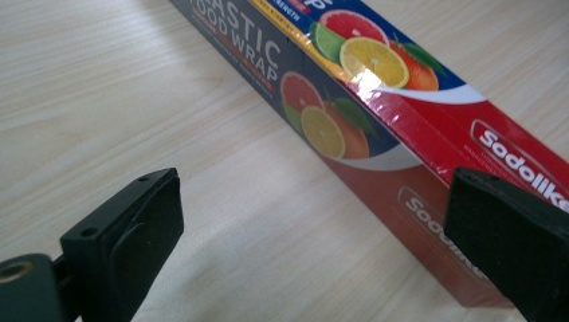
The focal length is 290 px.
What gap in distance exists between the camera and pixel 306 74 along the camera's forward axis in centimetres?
13.7

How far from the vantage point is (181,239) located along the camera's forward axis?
137 mm

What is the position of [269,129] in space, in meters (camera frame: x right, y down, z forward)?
(-0.009, -0.019, 0.174)

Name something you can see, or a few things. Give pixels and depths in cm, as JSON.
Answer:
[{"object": "box", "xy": [375, 114], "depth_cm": 11.8}]

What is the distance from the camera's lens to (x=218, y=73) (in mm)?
187

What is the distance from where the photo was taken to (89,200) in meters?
0.138

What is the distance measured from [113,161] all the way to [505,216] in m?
0.162

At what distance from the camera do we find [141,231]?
7.0 centimetres

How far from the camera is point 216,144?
0.163m

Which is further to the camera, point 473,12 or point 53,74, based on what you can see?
point 473,12

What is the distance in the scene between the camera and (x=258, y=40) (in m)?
0.152

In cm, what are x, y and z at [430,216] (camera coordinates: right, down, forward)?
(5.8, 2.2, 11.7)

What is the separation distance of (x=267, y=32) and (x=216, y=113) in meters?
0.056

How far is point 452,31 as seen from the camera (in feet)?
0.835

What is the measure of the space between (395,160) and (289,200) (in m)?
0.058

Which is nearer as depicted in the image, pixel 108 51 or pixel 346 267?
pixel 346 267

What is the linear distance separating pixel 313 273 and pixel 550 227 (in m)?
0.098

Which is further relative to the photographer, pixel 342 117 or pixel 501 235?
pixel 342 117
